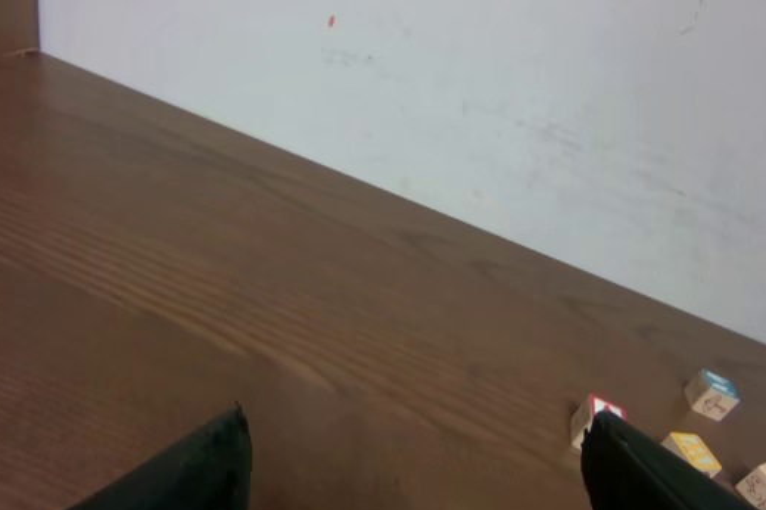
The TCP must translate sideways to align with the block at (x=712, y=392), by 26.8 cm right.
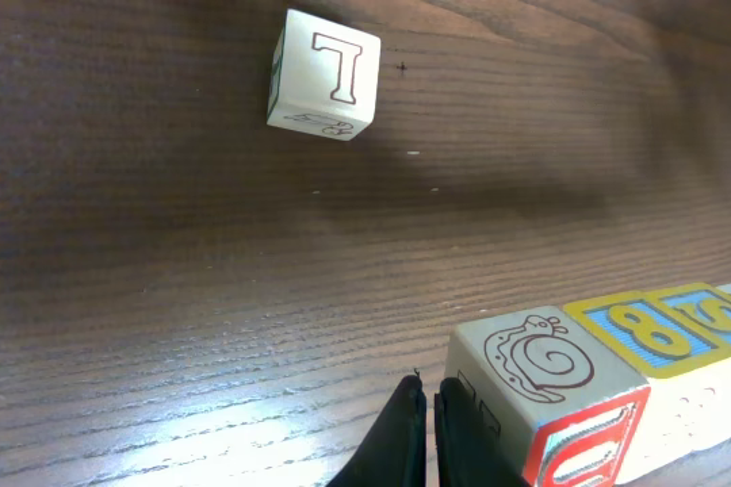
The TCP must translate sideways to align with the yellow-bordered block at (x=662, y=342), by 5.2 cm right.
